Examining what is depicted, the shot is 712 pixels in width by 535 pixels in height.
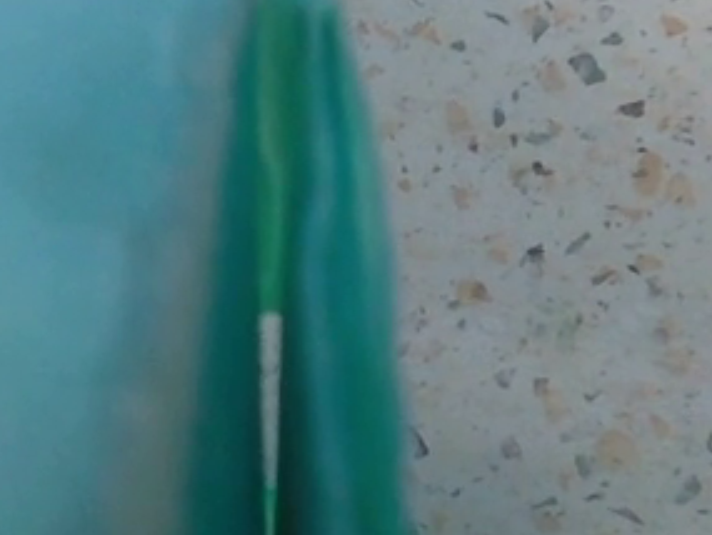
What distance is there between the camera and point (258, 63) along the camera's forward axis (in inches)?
5.18

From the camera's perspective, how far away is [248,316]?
0.381 feet

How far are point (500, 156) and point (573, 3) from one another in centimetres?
2.3

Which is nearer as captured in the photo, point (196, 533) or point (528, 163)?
point (196, 533)

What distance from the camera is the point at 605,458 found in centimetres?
11.6

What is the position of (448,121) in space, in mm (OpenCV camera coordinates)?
(11, -19, 128)

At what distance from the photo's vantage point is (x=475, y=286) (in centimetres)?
12.2

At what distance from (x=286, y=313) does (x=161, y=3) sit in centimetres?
4.8

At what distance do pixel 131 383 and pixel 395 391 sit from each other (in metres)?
0.03

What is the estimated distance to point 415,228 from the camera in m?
0.12

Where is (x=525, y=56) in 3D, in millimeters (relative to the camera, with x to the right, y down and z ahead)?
(21, -27, 130)

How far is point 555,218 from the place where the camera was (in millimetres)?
124

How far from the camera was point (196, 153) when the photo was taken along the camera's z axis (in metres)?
0.12

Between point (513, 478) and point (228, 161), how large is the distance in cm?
5.2

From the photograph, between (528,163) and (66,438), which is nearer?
(66,438)

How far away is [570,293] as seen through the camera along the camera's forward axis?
0.12 meters

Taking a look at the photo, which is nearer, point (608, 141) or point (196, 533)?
point (196, 533)

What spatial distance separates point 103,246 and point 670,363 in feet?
0.23

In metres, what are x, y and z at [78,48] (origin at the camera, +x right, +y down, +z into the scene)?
(-0.038, -0.030, 0.132)

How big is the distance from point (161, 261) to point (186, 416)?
2.0cm

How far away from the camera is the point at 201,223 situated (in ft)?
0.39
